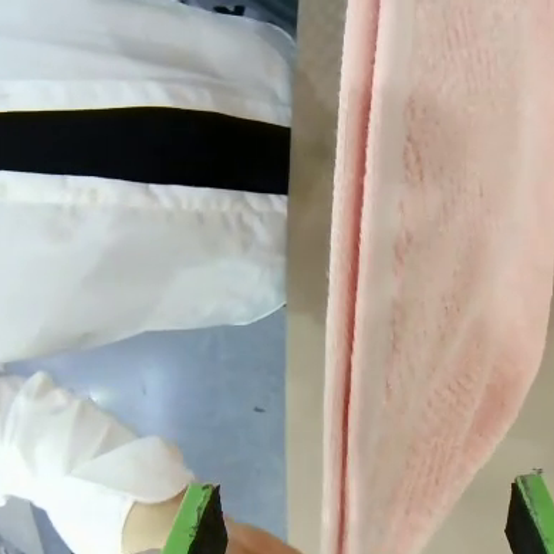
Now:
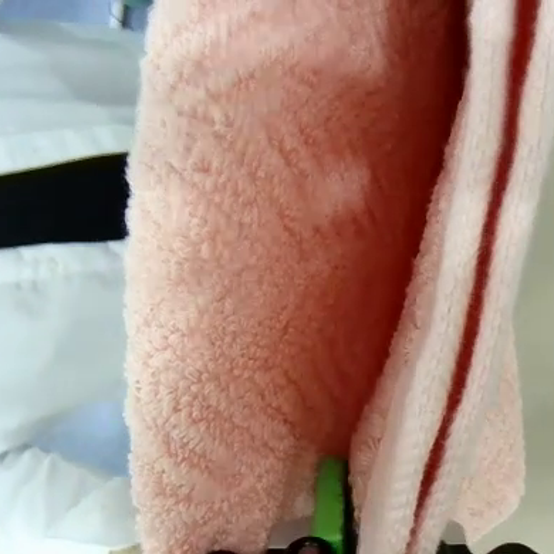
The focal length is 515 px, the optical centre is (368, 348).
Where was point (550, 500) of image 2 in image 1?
out of view
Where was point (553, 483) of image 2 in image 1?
out of view
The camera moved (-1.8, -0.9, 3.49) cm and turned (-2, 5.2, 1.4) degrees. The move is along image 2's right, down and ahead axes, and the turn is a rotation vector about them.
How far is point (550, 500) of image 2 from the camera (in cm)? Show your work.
Match in image 1: out of view, so can't triangulate
Estimated depth ≈ 53.9 cm
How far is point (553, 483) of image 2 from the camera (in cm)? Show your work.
Match in image 1: out of view, so can't triangulate
Estimated depth ≈ 53.3 cm
